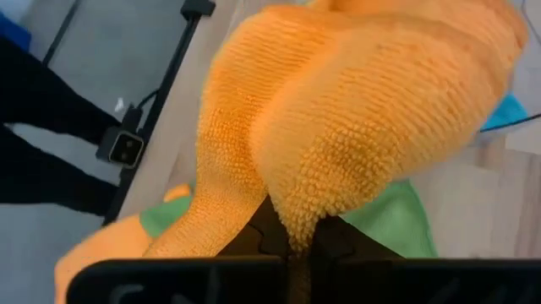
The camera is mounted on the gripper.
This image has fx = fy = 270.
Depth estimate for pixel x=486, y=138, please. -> It's roughly 28.6 cm from the lens.
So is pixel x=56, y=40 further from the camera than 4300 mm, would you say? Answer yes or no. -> No
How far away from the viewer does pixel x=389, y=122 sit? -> It's 7.2 cm away.
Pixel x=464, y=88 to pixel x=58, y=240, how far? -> I get 182.7 cm.
